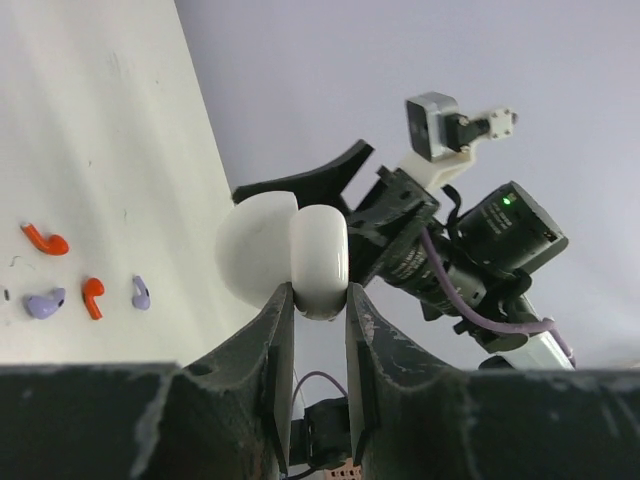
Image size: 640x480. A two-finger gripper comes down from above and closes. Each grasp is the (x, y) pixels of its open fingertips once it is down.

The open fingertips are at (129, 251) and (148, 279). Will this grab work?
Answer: No

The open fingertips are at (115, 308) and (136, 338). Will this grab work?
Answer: No

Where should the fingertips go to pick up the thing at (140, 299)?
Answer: [[118, 297], [153, 296]]

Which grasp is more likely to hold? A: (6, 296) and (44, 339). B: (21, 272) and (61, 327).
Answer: B

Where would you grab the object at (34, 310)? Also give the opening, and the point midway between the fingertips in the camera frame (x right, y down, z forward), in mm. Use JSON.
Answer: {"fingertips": [[26, 276], [60, 317]], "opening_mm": 37, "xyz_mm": [-186, 39, 254]}

